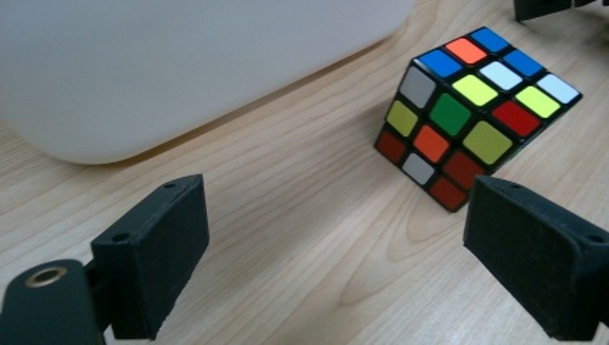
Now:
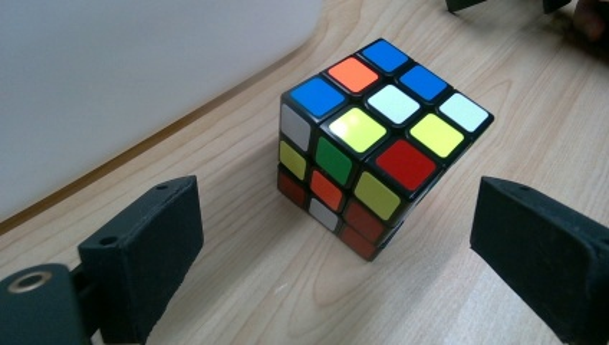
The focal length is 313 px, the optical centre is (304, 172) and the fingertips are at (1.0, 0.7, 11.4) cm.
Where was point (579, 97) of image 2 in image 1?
out of view
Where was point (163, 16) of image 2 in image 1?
out of view
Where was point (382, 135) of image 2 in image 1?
[495, 96]
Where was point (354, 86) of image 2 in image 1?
[468, 59]
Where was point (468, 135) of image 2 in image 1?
[563, 106]
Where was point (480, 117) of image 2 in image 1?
[571, 94]
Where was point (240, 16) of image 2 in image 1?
out of view
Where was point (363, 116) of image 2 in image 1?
[477, 81]
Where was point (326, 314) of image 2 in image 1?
[418, 248]
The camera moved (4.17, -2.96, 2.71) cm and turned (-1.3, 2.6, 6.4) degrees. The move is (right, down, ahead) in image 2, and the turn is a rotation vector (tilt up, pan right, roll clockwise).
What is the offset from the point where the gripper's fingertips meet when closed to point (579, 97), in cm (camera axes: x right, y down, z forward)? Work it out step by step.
Same point in image 1: out of view, so can't triangulate
Depth by eye ≈ 21.6 cm
Right of the camera ≈ 19.2 cm
Down from the camera ≈ -5.3 cm
Offset = (right, down, depth) - fingertips = (19.2, -5.3, 21.6) - (1.0, 0.7, 11.4) = (18.2, -6.0, 10.2) cm
Is that point where the fingertips would close? no
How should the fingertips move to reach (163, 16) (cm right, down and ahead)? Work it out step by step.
Same point in image 1: out of view, so can't triangulate
Depth by eye ≈ 10.8 cm
Right of the camera = (x - centre x) * depth / focal length = (163 - 304) * 10.8 / 313 = -4.9 cm
Down from the camera = (y - centre y) * depth / focal length = (16 - 172) * 10.8 / 313 = -5.4 cm
Offset = (right, down, depth) - fingertips = (-4.9, -5.4, 10.8) - (1.0, 0.7, 11.4) = (-5.9, -6.1, -0.6) cm
Is that point where the fingertips would close? no
